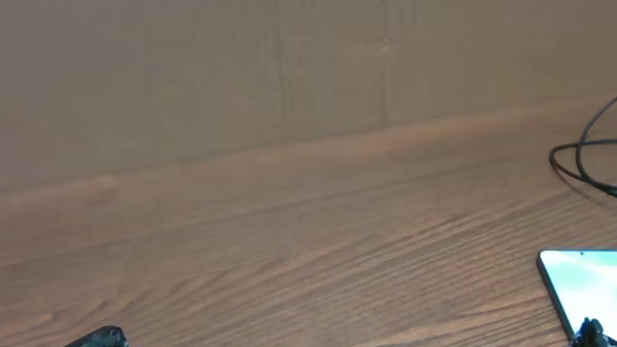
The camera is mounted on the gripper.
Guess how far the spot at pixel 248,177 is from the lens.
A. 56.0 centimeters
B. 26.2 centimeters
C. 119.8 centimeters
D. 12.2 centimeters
A. 56.0 centimeters

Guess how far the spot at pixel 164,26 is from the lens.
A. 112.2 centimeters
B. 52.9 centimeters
B. 52.9 centimeters

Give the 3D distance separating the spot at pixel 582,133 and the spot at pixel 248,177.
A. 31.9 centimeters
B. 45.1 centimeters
B. 45.1 centimeters

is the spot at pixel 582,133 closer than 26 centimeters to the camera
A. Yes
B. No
B. No

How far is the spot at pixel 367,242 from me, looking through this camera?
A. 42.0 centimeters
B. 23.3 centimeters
A. 42.0 centimeters

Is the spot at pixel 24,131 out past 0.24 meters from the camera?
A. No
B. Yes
B. Yes

